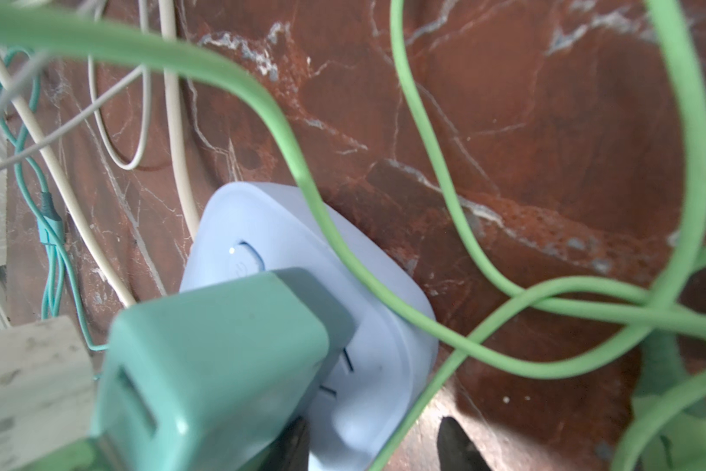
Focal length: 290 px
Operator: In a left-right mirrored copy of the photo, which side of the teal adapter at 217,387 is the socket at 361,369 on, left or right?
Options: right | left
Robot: left
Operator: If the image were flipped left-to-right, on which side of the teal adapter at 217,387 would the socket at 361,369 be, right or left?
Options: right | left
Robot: left
